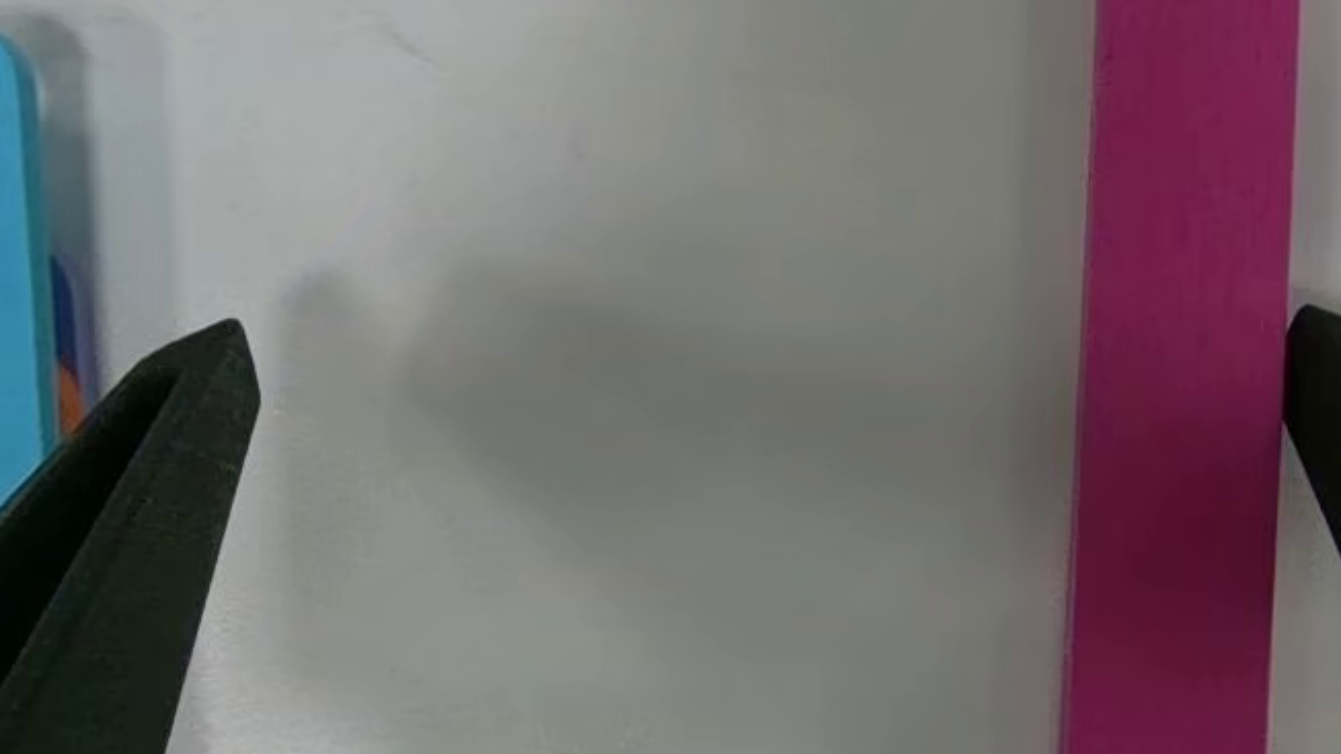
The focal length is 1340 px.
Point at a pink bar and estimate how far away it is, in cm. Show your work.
Position in the image: (1196, 54)
Edge pixels: (1084, 329), (1281, 339)
Size in pixels = sqrt((1281 - 1084)**2 + (339 - 329)**2) = 197 px
Real size ~ 1.7 cm
Depth = focal length * real size / size in pixels = 1340 * 1.7 / 197 = 11.6 cm
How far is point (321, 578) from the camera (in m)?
0.142
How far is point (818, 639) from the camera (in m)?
0.135
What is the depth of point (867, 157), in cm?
13.5
